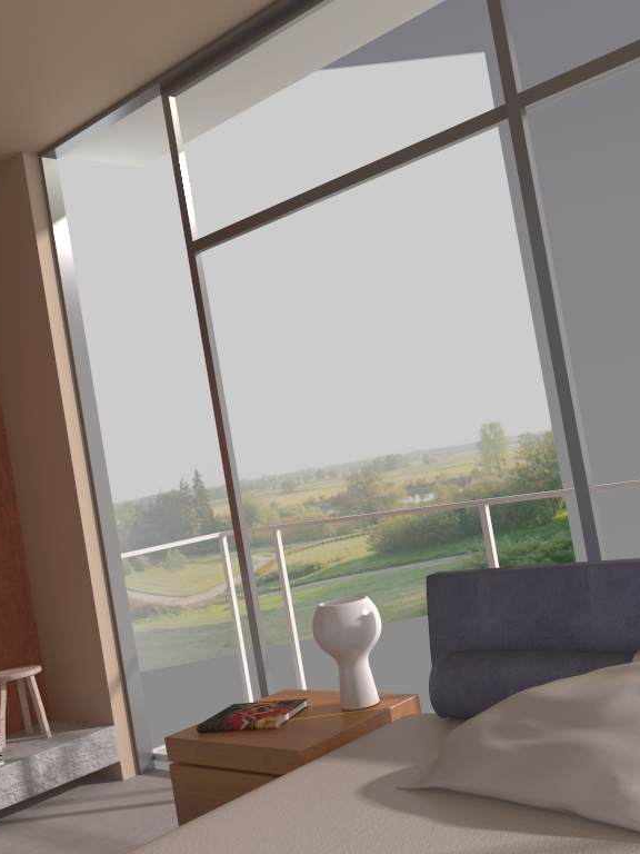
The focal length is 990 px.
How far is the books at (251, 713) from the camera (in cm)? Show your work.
Endpoints: (196, 729), (306, 699)
Real size ≈ 37.3 cm
Apparent size = √((306 - 196)² + (729 - 699)²) = 114 px
Depth = focal length × real size / apparent size = 990 × 37.3 / 114 = 323.9 cm
